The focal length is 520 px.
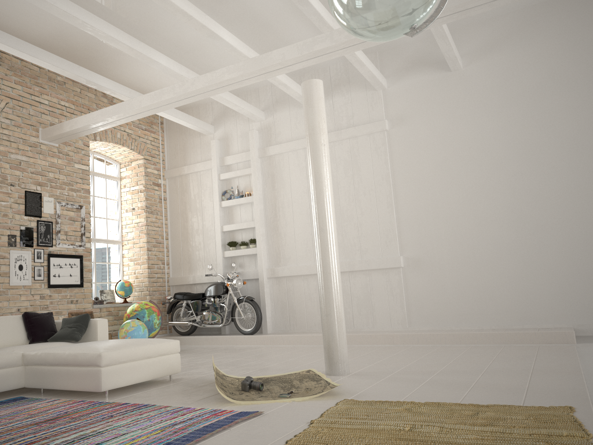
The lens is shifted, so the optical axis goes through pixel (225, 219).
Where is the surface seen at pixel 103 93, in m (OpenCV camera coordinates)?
(-2.27, -2.35, 9.62)

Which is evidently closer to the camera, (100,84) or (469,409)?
(469,409)

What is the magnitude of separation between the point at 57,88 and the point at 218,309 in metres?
4.74

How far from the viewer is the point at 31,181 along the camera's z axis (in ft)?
26.2

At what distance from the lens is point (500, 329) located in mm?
7182

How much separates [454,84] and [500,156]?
1324 mm

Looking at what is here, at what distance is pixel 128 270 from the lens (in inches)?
404

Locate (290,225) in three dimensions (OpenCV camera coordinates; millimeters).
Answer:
(1175, 94, 9237)

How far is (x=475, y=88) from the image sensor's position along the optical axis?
7.82 meters

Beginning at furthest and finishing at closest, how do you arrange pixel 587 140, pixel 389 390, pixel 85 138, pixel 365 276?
pixel 85 138 > pixel 365 276 > pixel 587 140 > pixel 389 390

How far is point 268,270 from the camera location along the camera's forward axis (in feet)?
30.5

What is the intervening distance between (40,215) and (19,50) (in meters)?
2.55

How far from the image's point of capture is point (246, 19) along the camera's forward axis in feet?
24.5

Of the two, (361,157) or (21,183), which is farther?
(361,157)

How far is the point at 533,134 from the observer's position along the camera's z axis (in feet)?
24.1

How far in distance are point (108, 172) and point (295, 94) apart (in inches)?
163

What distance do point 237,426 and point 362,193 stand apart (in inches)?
235

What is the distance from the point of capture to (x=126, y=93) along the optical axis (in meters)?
8.24

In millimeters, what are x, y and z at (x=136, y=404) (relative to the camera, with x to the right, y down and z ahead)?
(-724, 1514, 4230)

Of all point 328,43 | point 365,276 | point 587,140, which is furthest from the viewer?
point 365,276

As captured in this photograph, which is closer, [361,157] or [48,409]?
[48,409]

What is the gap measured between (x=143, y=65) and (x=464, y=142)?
17.3ft

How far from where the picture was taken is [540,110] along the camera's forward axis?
7.33 m
